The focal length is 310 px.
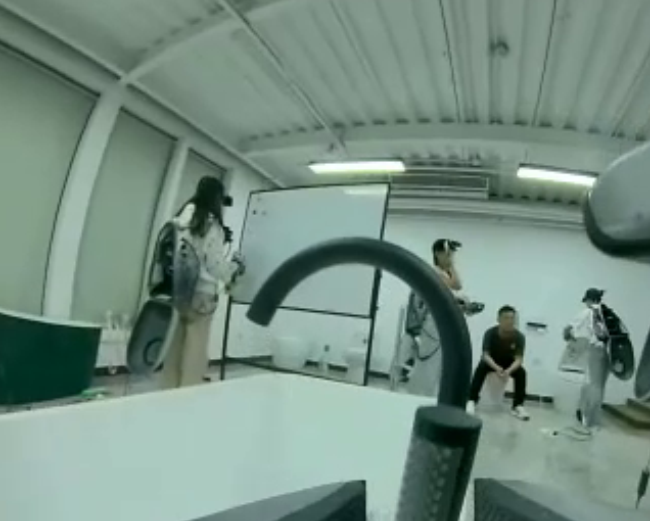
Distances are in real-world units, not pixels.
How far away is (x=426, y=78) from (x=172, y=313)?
326.4cm

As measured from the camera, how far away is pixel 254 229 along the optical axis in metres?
3.131

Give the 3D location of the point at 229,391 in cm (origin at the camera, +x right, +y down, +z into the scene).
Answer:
(-38.0, 47.4, 113.5)

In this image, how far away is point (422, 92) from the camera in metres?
3.363

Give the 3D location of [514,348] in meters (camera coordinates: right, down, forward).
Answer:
(2.476, 1.114, 3.445)

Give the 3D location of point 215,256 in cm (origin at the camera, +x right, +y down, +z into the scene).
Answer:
(-82.0, -4.5, 243.0)

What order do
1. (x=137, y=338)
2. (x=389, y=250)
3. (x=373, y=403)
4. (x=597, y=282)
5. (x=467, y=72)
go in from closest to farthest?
(x=389, y=250) → (x=373, y=403) → (x=137, y=338) → (x=467, y=72) → (x=597, y=282)

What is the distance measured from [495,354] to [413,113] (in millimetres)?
3344

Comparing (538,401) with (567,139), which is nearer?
(567,139)

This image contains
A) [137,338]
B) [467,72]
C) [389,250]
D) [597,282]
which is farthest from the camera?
[597,282]

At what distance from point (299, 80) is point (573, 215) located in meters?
4.501

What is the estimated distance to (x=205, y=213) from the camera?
240.4cm

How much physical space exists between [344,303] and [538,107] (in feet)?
10.164

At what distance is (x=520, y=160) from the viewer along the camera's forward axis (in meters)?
3.833

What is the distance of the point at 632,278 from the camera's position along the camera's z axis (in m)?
3.575

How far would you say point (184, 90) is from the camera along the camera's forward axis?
395.2cm

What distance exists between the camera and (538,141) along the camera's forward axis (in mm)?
3147

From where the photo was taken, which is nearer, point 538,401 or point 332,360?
point 538,401

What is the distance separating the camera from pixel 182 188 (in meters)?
4.818

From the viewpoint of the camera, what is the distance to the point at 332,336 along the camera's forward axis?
5665 mm

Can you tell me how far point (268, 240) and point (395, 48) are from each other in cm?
221.2

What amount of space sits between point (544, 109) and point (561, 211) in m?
2.153

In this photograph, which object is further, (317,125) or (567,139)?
(317,125)
